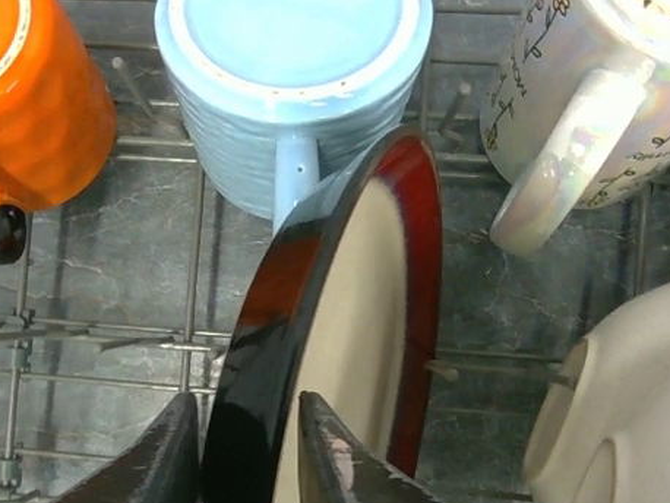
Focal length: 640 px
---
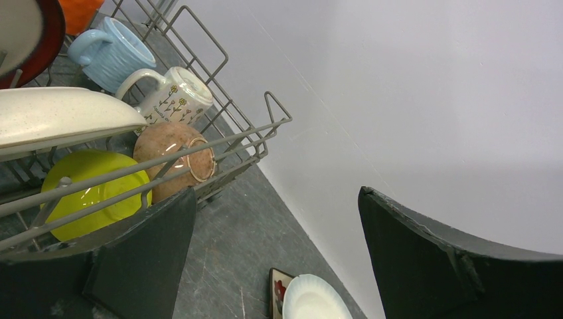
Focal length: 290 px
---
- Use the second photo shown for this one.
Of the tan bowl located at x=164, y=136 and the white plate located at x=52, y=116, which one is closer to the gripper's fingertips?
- The white plate
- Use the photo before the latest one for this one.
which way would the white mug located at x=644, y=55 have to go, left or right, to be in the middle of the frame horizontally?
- Left
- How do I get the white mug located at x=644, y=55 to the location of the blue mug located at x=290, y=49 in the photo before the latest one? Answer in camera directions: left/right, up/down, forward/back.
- Left by 10.4 centimetres, up by 1.7 centimetres, forward by 3.5 centimetres
